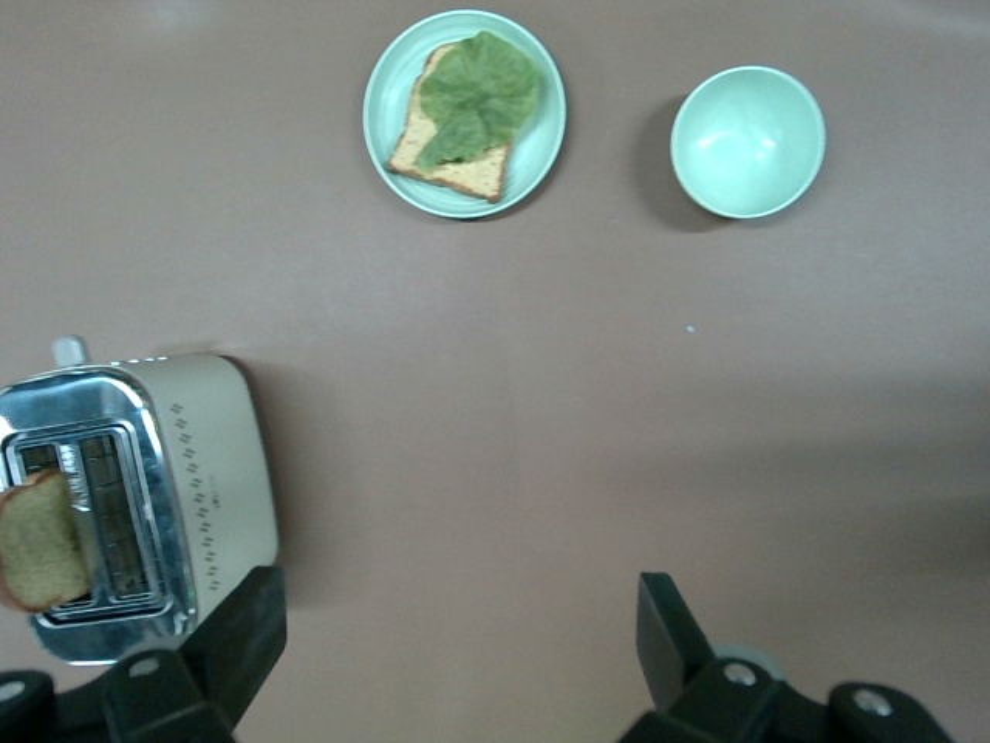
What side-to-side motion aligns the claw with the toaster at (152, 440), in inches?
left: 10.7 in
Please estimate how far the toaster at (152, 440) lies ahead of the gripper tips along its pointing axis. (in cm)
approximately 31.8 cm
